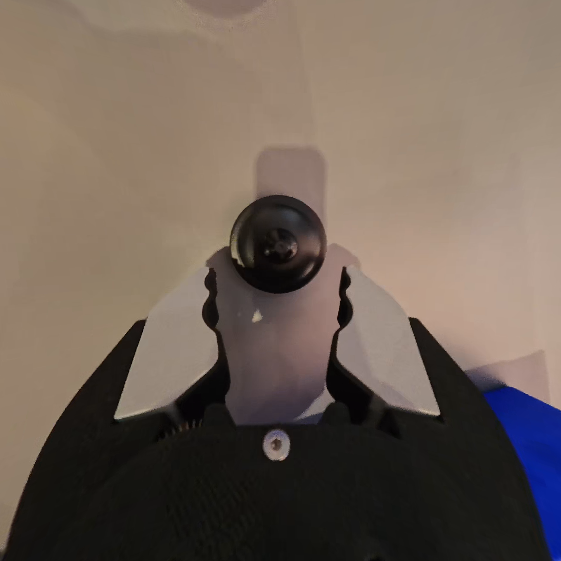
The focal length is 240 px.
Input: What is the depth value of the table near (121, 151)? (Unit: cm)
Output: 15.4 cm
Input: What is the depth value of the black lid near (278, 244)? (Unit: cm)
Output: 13.7 cm
Input: What is the depth value of the point at (420, 314)? (Unit: cm)
Output: 18.9 cm
Input: What is the depth value of the blue bin near (528, 440)? (Unit: cm)
Output: 15.3 cm
Input: What is the depth value of the point at (42, 35)? (Unit: cm)
Output: 14.1 cm
